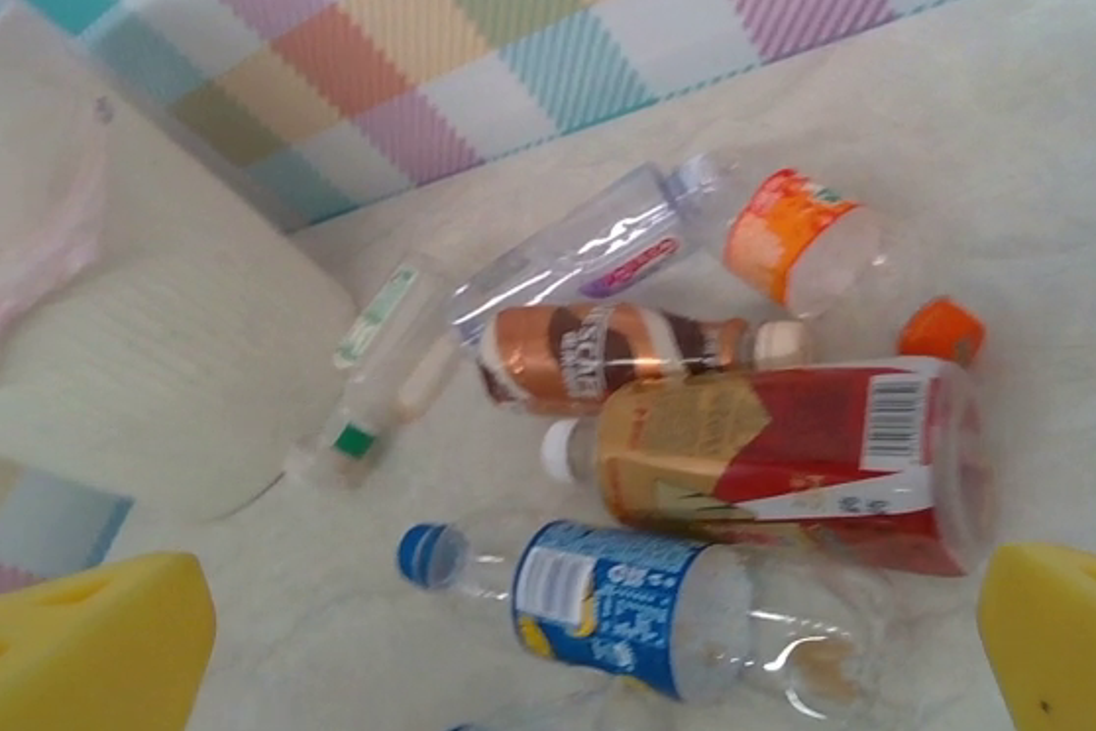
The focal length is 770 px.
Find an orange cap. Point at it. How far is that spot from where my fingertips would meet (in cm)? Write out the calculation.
Where the fingertips would meet: pixel (592, 588), depth ≈ 9.3 cm
Orange cap: pixel (945, 333), depth ≈ 29.7 cm
Forward = object depth − fingertip depth = 29.7 − 9.3 = 20.4 cm
Right of the fingertips ≈ 14.0 cm
Down from the fingertips ≈ -2.1 cm
Distance = √(forward² + right² + down²) = √(20.4² + 14.0² + (-2.1)²) = 24.8 cm
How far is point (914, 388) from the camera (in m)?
0.253
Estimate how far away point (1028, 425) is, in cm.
28.9
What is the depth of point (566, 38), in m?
0.549
